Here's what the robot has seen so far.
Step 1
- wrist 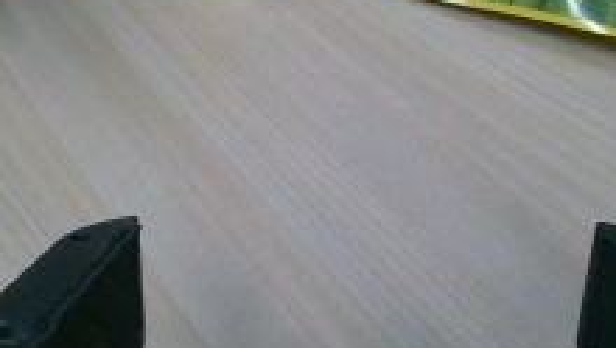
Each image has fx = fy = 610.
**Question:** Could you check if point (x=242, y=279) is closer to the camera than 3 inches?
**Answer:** no

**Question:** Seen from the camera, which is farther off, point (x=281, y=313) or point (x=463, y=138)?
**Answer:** point (x=463, y=138)

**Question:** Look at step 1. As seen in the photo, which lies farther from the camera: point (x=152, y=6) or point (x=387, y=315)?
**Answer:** point (x=152, y=6)

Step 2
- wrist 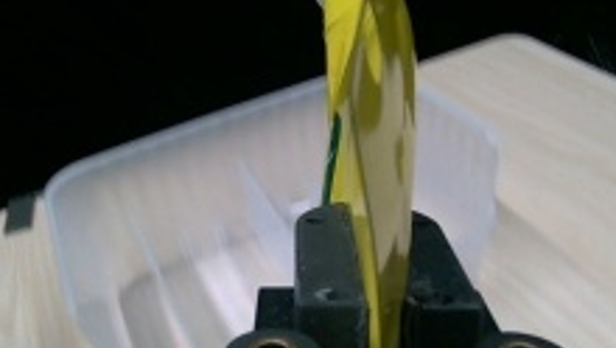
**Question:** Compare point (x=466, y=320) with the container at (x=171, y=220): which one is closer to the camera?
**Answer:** point (x=466, y=320)

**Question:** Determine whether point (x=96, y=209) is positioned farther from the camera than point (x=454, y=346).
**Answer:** yes

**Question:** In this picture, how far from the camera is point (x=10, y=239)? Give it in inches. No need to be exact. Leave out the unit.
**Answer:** 18

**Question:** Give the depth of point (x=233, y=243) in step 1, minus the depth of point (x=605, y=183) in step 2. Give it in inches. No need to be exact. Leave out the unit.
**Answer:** -11

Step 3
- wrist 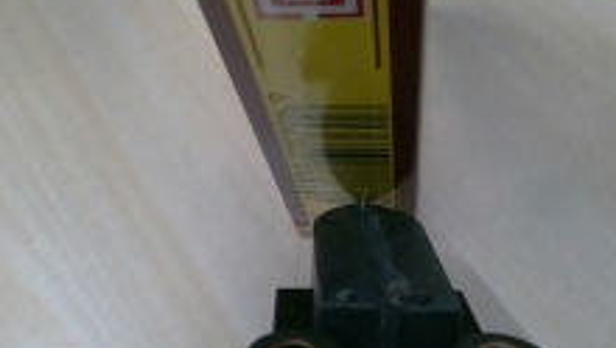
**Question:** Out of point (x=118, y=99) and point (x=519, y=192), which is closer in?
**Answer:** point (x=519, y=192)

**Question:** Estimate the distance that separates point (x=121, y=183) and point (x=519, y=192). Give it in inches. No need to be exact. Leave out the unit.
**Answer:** 3

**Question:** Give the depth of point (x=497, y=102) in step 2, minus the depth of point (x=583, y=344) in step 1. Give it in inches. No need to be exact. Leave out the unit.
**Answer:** 18

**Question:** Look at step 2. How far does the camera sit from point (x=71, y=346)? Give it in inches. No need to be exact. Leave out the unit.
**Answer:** 15

